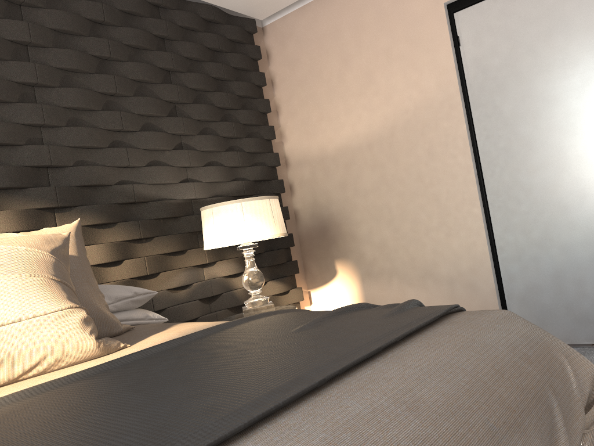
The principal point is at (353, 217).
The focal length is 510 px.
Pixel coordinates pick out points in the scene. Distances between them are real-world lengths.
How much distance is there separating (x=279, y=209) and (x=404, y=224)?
36.5 inches

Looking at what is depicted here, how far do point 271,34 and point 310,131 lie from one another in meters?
0.83

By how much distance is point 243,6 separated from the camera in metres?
3.54

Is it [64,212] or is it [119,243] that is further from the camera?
[119,243]

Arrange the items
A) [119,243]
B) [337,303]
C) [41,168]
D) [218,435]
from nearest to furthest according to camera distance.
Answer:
[218,435] < [41,168] < [119,243] < [337,303]

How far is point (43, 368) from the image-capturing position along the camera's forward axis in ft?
4.34

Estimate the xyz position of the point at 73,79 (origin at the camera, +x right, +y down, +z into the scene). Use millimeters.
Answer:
(-1429, -706, 2613)

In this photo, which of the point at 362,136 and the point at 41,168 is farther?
the point at 362,136

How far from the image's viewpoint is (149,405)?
83 cm

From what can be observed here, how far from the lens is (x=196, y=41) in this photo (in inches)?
130

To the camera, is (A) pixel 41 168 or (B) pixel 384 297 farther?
(B) pixel 384 297

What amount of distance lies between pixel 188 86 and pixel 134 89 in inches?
14.8

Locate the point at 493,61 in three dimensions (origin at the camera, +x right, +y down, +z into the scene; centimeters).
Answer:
(82, -91, 298)

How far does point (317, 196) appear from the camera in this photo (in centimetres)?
377

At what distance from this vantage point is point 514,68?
291cm

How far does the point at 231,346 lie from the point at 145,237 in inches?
71.1

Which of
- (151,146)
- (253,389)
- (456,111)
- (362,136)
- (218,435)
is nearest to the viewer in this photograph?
(218,435)

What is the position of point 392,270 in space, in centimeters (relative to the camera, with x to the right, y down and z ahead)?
(26, 36, 344)

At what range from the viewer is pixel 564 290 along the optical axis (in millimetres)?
2859

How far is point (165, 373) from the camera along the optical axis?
3.34 feet

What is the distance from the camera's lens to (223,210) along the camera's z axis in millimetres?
2641

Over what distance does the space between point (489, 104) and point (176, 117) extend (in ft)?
6.13

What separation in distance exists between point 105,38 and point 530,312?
285 centimetres
